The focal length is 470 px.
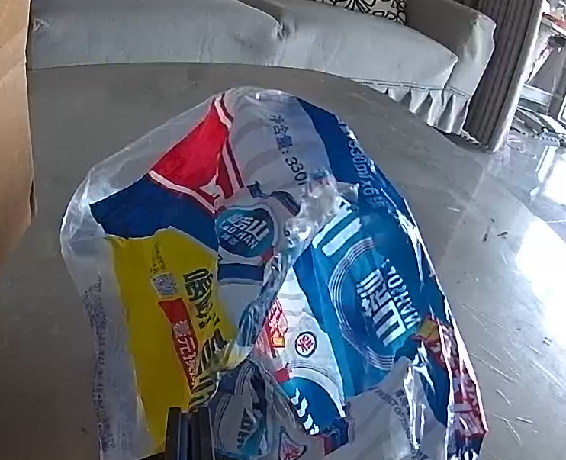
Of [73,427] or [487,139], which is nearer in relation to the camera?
[73,427]

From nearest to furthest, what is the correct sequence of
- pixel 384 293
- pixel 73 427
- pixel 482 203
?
pixel 384 293 < pixel 73 427 < pixel 482 203

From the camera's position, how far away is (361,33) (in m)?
1.493

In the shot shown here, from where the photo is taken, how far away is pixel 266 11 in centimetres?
143.0

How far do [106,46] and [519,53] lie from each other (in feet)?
5.395

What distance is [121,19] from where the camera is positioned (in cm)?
112.6

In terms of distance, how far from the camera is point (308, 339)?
0.126 metres

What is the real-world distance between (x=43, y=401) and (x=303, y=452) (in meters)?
0.146

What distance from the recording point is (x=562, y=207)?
184.1cm

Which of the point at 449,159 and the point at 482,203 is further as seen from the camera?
the point at 449,159

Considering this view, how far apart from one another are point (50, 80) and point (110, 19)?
69.1 centimetres

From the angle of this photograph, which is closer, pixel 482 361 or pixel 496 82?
pixel 482 361

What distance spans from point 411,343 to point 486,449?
15.3 cm

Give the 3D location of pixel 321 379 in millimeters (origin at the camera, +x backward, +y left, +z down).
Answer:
(-122, -11, 40)

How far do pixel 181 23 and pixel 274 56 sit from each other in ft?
0.980

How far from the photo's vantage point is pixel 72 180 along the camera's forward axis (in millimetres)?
354

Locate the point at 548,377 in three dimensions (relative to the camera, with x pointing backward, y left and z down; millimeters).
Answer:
(-295, -202, 96)

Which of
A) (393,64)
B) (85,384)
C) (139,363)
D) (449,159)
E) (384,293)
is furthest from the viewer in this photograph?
(393,64)

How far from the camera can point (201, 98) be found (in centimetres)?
55.3

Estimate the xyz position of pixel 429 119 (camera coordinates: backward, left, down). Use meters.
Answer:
(-1.840, -0.613, -0.466)

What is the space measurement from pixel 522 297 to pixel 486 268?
1.61 inches

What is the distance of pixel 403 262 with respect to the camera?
0.494ft

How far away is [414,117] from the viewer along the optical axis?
68.5cm
